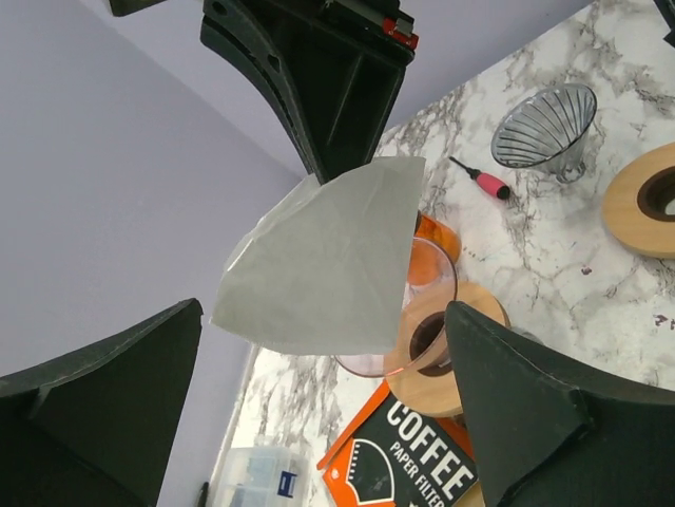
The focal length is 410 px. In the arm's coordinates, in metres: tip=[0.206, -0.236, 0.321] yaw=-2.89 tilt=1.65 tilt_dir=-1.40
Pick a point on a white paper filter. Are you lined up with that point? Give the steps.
White paper filter: pixel (312, 284)
Spot straight below the gripper: (627, 499)
Error right in the image ≈ -0.023 m
Error up in the image ≈ 0.038 m
Image right, in the arm's axes = (cos(yaw), sin(yaw)) = (cos(-2.89), sin(-2.89)) = (-0.969, -0.249)
Image up, in the arm's axes = (-sin(yaw), cos(yaw)) = (0.249, -0.969)
Move = error right * image right + error up * image up = -0.023 * (-0.969, -0.249) + 0.038 * (0.249, -0.969) = (0.032, -0.031) m
Target = tip + move = (0.206, -0.236) + (0.032, -0.031) = (0.238, -0.267) m
Length of the move = sqrt(0.032^2 + (-0.031)^2) = 0.045 m
Lined up (within 0.02 m)? 0.045 >= 0.02, so no
